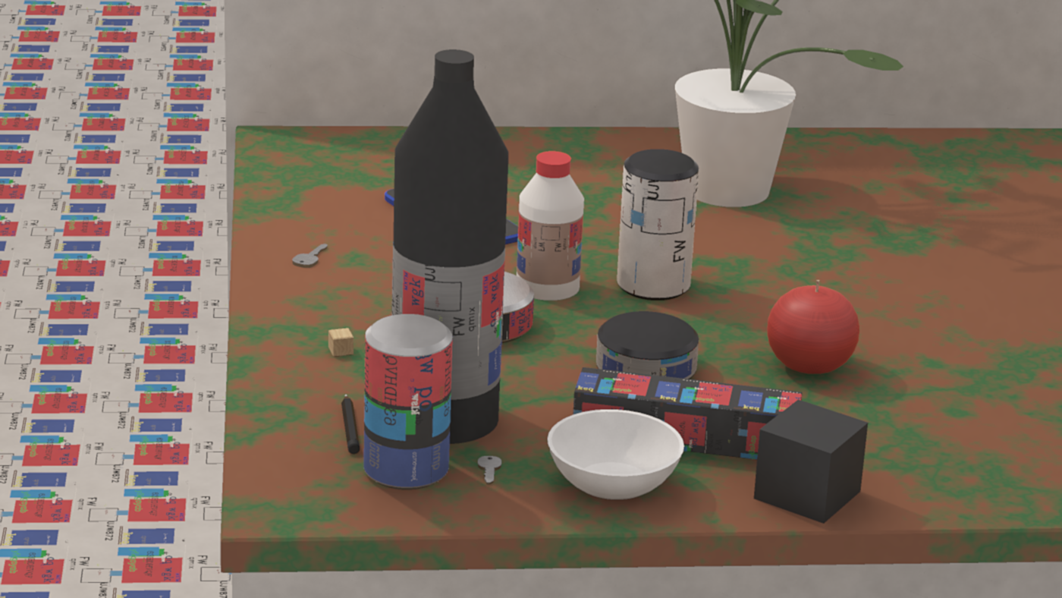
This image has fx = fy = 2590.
Of the bowl at (614, 452) and the key at (309, 258), the more remote from the camera is the key.
Taking depth into account, the pencil at (350, 426) and the bowl at (614, 452) are 0.21 metres apart.
Given the bottle at (551, 230) and the point at (223, 527), the farther one from the lens is the bottle at (551, 230).
